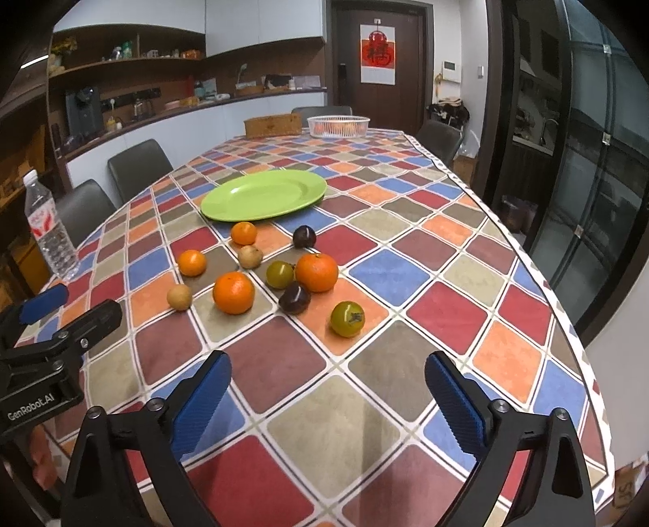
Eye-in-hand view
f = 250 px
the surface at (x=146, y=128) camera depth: 3.0 feet
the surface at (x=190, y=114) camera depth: 4.1 feet
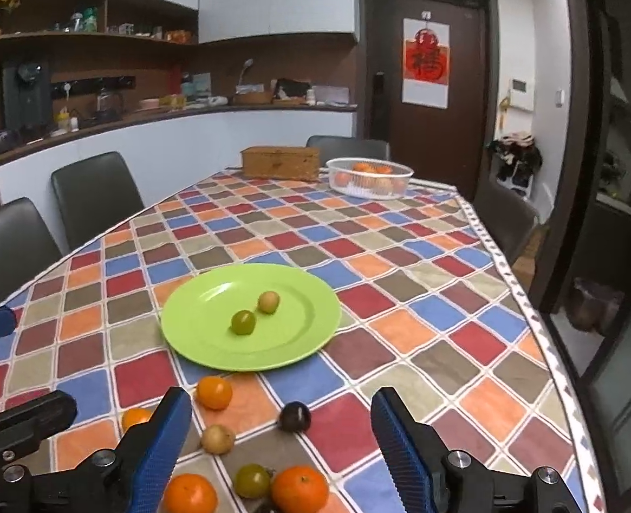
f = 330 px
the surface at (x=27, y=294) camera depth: 1.4 feet
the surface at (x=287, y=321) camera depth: 1.3 feet
